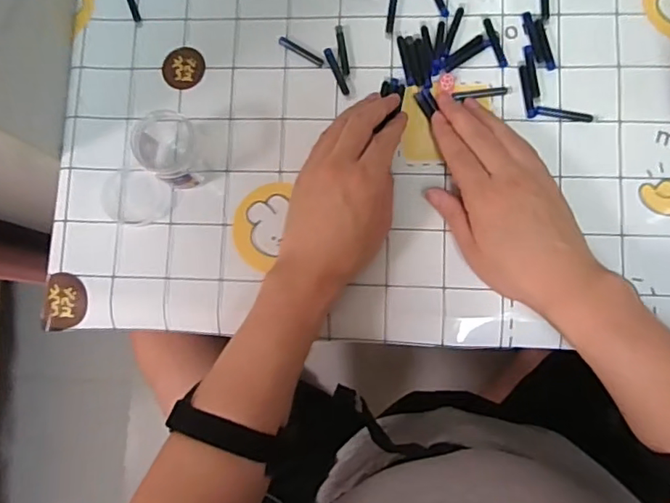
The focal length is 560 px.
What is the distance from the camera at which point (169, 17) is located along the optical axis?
524 millimetres

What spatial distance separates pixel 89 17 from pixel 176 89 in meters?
0.12

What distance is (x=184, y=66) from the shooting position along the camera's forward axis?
516 mm

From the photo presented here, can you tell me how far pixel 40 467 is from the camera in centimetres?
125.8

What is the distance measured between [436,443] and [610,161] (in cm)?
28.5

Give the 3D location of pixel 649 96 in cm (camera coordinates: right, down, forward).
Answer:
(27.1, -13.4, 48.0)

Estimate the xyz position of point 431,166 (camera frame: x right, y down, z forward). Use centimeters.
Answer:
(8.4, -7.3, 48.3)

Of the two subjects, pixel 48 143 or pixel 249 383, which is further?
pixel 48 143

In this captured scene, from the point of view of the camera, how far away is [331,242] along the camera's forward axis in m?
0.42

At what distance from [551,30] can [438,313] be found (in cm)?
27.0

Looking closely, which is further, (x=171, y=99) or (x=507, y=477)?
(x=171, y=99)

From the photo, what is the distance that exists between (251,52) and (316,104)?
80 mm

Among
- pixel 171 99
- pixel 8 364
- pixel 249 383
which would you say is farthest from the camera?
pixel 8 364

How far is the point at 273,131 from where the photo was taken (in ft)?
1.64

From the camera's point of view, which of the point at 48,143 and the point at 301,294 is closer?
the point at 301,294

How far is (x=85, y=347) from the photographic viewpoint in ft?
4.32

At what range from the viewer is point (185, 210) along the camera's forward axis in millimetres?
492

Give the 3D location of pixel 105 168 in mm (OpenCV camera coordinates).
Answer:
(-206, -74, 500)

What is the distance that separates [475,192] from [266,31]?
0.808ft

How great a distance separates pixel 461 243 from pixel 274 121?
198mm

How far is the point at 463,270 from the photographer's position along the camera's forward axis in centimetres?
46.8

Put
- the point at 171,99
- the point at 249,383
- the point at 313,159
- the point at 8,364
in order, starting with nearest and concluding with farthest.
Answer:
the point at 249,383 → the point at 313,159 → the point at 171,99 → the point at 8,364

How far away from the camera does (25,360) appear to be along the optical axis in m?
1.24
